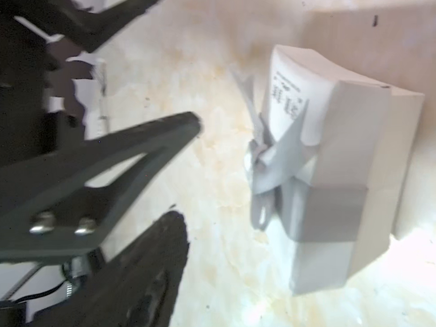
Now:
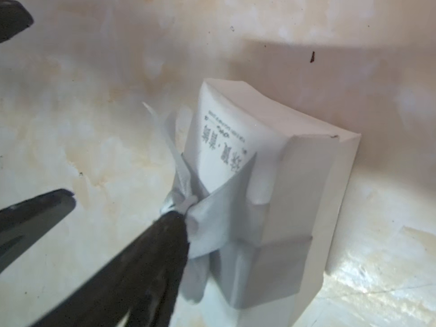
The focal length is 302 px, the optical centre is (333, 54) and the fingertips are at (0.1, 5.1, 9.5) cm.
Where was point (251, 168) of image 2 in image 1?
[304, 114]
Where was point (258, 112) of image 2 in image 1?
[315, 67]
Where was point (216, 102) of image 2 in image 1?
[281, 62]
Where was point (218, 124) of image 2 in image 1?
[282, 81]
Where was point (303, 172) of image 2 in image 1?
[352, 118]
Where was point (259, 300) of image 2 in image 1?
[314, 238]
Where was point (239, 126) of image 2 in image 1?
[297, 79]
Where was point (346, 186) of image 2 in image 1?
[410, 148]
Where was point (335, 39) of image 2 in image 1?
[397, 0]
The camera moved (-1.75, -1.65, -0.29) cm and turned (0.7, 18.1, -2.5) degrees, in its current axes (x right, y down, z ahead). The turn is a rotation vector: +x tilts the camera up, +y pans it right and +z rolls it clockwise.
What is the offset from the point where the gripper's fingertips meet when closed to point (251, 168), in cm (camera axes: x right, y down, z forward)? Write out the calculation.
Match in image 1: (304, 114)
Lens distortion: small
Without the rotation = (304, 114) rotated by (-0.7, -18.1, 2.5) degrees = (198, 120)
Shift in x = 198 - 251 = -53 px
Pixels from centre = 198 - 333 = -135 px
Depth = (focal length * move right - pixels from centre * move ahead) / shift = (302 * (-1.75) - (-135) * (-0.29)) / (-53) = (-528.5 - 39.15) / (-53) = -567.65 / (-53) = 10.7 cm
Right of the camera: about -2.9 cm
Down from the camera: about 3.8 cm
Offset = (right, down, depth) - fingertips = (-2.9, 3.8, 10.7) - (0.1, 5.1, 9.5) = (-3.0, -1.3, 1.2) cm
Would the fingertips close on that exact spot? no
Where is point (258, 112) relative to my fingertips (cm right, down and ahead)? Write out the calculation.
Match in image 1: (315, 67)
Lens distortion: small
Without the rotation = (315, 67) rotated by (-0.7, -18.1, 2.5) degrees = (213, 69)
Shift in x = 213 - 258 = -45 px
Pixels from centre = 213 - 333 = -120 px
Depth = (focal length * move right - pixels from centre * move ahead) / shift = (302 * (-1.75) - (-120) * (-0.29)) / (-45) = (-528.5 - 34.8) / (-45) = -563.3 / (-45) = 12.5 cm
Right of the camera = (x - centre x) * depth / focal length = (258 - 333) * 12.5 / 302 = -3.1 cm
Down from the camera = (y - centre y) * depth / focal length = (112 - 54) * 12.5 / 302 = 2.4 cm
Offset = (right, down, depth) - fingertips = (-3.1, 2.4, 12.5) - (0.1, 5.1, 9.5) = (-3.2, -2.7, 3.0) cm
Would the fingertips close on that exact spot? no
